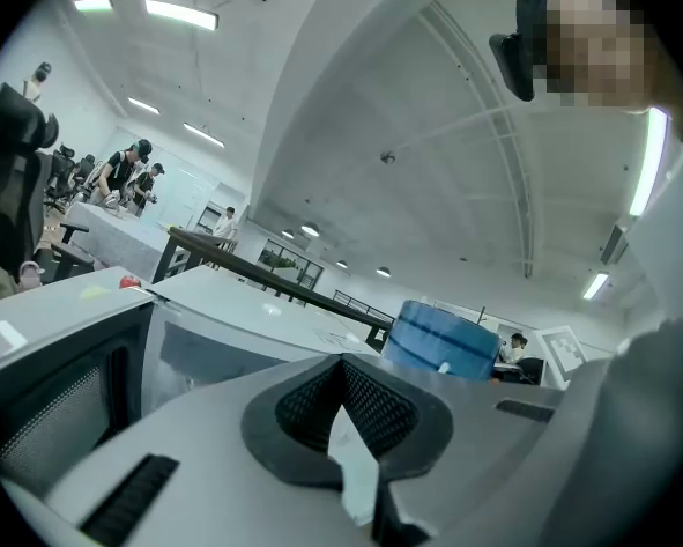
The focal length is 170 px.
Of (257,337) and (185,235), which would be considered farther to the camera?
(185,235)

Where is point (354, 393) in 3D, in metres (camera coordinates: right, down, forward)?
(0.008, 0.069, 0.088)

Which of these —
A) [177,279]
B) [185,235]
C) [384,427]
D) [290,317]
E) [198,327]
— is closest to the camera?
[384,427]

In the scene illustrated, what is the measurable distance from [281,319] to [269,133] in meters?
1.88

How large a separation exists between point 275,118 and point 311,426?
1848 mm

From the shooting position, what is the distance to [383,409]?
7.1 cm

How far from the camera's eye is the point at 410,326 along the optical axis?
10.4 centimetres

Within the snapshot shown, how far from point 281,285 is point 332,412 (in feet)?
3.24

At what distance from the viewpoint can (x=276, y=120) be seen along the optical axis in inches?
45.86

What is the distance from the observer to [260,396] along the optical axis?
61 mm

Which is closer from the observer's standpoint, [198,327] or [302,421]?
[302,421]

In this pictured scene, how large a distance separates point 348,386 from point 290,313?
0.31 meters

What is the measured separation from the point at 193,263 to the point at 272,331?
0.85 metres

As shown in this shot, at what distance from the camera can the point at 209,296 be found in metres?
0.23

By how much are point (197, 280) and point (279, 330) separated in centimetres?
17.7

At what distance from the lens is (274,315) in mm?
313

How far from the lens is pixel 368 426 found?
0.256ft

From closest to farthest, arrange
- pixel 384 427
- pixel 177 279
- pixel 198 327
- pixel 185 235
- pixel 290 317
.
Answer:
pixel 384 427 → pixel 198 327 → pixel 177 279 → pixel 290 317 → pixel 185 235

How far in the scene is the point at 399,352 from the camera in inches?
4.09

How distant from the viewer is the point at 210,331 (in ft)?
0.59

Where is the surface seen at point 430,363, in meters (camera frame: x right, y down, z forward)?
(0.050, 0.051, 0.087)

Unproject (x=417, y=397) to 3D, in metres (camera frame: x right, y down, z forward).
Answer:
(0.033, 0.053, 0.062)
